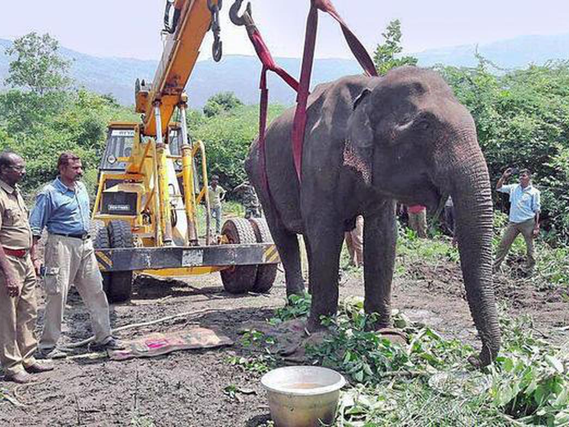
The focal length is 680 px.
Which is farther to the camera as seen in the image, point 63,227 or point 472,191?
point 63,227

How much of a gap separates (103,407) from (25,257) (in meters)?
1.64

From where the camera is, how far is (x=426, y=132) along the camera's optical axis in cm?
510

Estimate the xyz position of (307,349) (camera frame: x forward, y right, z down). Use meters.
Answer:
(5.87, 0.20, 1.17)

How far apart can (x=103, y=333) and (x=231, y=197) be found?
2024 cm

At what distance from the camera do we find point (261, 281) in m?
10.1

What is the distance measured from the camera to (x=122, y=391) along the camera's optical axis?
528 centimetres

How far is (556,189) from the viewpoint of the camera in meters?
15.4

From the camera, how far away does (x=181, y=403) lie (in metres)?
5.03

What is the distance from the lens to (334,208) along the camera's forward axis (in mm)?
6036

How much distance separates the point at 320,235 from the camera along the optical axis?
6.08 meters

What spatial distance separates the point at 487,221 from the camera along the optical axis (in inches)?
184

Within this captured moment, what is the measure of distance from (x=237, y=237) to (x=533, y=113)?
34.9ft

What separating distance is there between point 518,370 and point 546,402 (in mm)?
270

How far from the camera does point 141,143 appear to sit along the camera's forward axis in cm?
1065

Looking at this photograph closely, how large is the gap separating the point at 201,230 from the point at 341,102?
12080 millimetres

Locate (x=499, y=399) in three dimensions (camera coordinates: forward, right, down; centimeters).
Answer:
(415, 131, 113)

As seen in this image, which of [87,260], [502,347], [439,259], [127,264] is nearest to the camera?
[502,347]

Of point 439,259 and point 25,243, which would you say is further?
point 439,259

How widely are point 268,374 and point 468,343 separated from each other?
112 inches

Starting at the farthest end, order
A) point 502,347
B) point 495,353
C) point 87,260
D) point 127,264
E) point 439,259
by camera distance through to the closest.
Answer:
point 439,259
point 127,264
point 87,260
point 502,347
point 495,353

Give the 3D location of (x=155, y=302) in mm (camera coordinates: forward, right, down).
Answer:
(9426, -1784, 1236)
